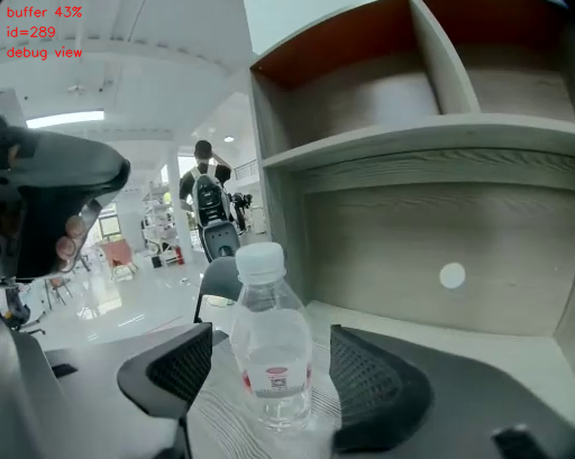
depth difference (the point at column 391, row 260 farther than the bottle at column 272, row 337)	216 millimeters.
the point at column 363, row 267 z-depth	353 millimeters.
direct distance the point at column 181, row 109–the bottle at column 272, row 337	3626 millimeters.
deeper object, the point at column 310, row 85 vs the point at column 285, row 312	The point at column 310, row 85.
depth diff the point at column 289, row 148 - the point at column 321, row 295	-68 millimeters.
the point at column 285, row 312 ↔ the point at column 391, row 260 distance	295 millimeters.
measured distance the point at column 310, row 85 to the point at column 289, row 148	165 millimeters.
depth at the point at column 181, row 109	2320 millimeters.
